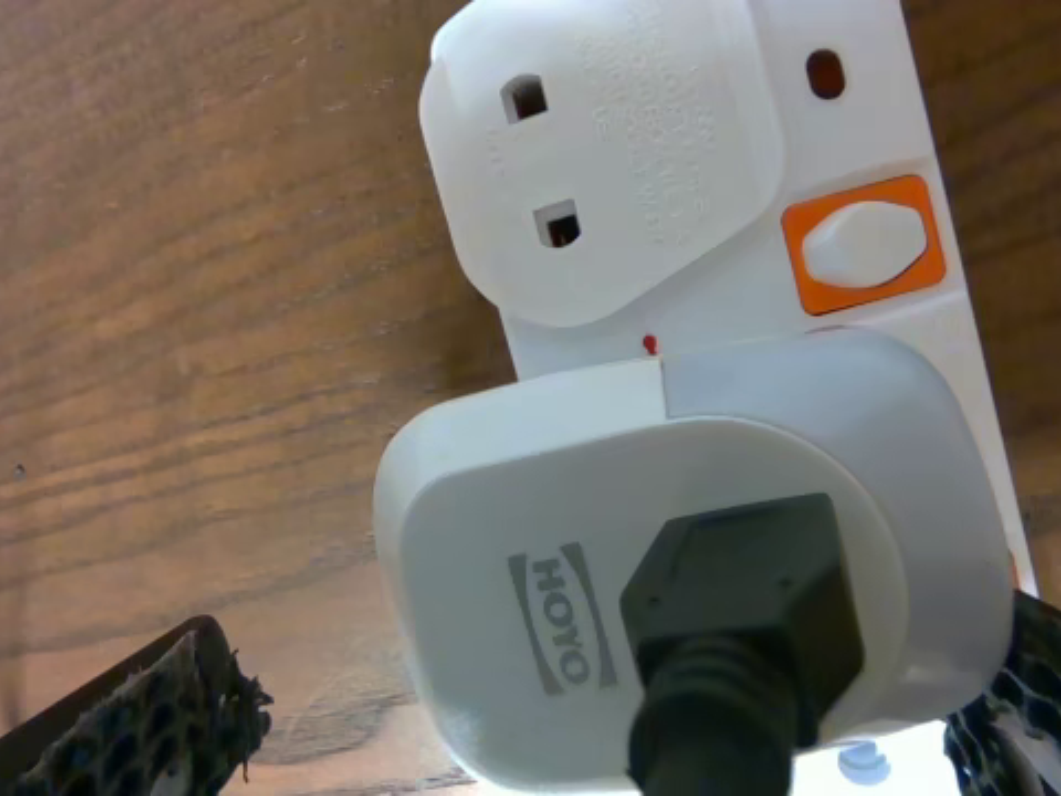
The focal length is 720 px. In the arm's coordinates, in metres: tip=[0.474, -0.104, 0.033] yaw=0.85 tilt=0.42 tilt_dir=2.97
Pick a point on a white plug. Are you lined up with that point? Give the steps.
White plug: pixel (491, 553)
Spot straight below the gripper: (548, 657)
Offset right in the image ≈ -0.003 m
Offset up in the image ≈ 0.019 m
Image right, in the arm's axes = (cos(yaw), sin(yaw)) = (cos(0.85), sin(0.85)) = (0.660, 0.751)
Image up, in the arm's axes = (-sin(yaw), cos(yaw)) = (-0.751, 0.660)
Move = offset right * image right + offset up * image up = -0.003 * (0.660, 0.751) + 0.019 * (-0.751, 0.660) = (-0.016, 0.010) m
New position = tip + move = (0.474, -0.104) + (-0.016, 0.010) = (0.458, -0.094) m
Distance to move = sqrt((-0.016)^2 + 0.010^2) = 0.019 m
Lined up (within 0.02 m)? 0.019 < 0.02, so yes
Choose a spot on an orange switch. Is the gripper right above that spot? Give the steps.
Orange switch: pixel (865, 244)
Spot straight below the gripper: (548, 657)
Offset right in the image ≈ 0.040 m
Offset up in the image ≈ 0.055 m
Image right, in the arm's axes = (cos(yaw), sin(yaw)) = (cos(0.85), sin(0.85)) = (0.660, 0.751)
Image up, in the arm's axes = (-sin(yaw), cos(yaw)) = (-0.751, 0.660)
Move = offset right * image right + offset up * image up = 0.040 * (0.660, 0.751) + 0.055 * (-0.751, 0.660) = (-0.015, 0.066) m
New position = tip + move = (0.474, -0.104) + (-0.015, 0.066) = (0.459, -0.038) m
Distance to move = sqrt((-0.015)^2 + 0.066^2) = 0.068 m
Lined up (within 0.02 m)? 0.068 >= 0.02, so no
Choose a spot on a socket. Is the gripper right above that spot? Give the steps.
Socket: pixel (889, 133)
Spot straight below the gripper: (548, 657)
Offset right in the image ≈ 0.043 m
Offset up in the image ≈ 0.071 m
Image right, in the arm's axes = (cos(yaw), sin(yaw)) = (cos(0.85), sin(0.85)) = (0.660, 0.751)
Image up, in the arm's axes = (-sin(yaw), cos(yaw)) = (-0.751, 0.660)
Move = offset right * image right + offset up * image up = 0.043 * (0.660, 0.751) + 0.071 * (-0.751, 0.660) = (-0.025, 0.079) m
New position = tip + move = (0.474, -0.104) + (-0.025, 0.079) = (0.449, -0.025) m
Distance to move = sqrt((-0.025)^2 + 0.079^2) = 0.083 m
Lined up (within 0.02 m)? 0.083 >= 0.02, so no
